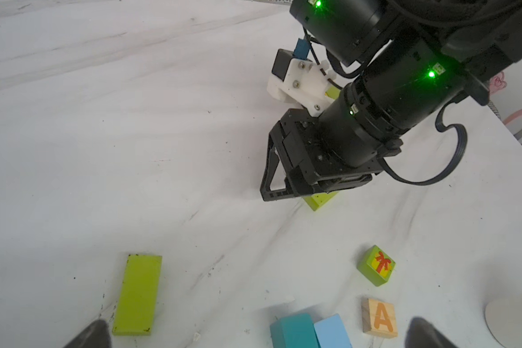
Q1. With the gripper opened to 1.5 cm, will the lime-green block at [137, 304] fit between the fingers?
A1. Nope

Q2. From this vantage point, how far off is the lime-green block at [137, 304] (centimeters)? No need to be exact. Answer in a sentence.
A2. The lime-green block at [137, 304] is at a depth of 25 cm.

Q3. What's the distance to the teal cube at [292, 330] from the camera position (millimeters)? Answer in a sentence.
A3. From where the picture was taken, the teal cube at [292, 330] is about 261 mm away.

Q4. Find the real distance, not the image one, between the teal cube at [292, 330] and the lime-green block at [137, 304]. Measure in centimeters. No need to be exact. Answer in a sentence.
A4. The distance from the teal cube at [292, 330] to the lime-green block at [137, 304] is 13 cm.

